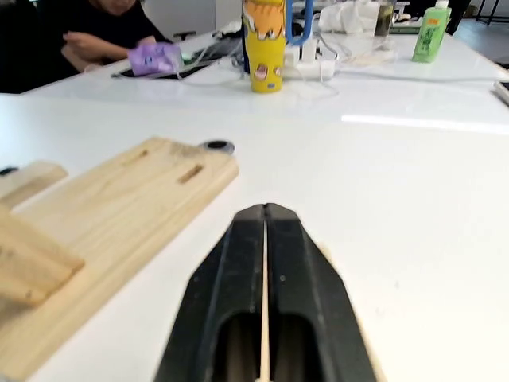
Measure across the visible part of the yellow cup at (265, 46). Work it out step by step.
True size ≈ 7.8 cm
Edge pixels: (245, 46), (284, 46)
Size in pixels = 284 − 245 = 39 px
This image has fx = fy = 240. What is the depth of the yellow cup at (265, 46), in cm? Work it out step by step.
Depth = focal length × true size ÷ size in pixels = 240 × 7.8 ÷ 39 = 48.0 cm
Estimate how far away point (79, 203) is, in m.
0.228
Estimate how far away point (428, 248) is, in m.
0.195
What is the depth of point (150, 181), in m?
0.249
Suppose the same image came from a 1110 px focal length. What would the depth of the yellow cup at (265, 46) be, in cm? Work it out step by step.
Depth = focal length × true size ÷ size in pixels = 1110 × 7.8 ÷ 39 = 222.0 cm
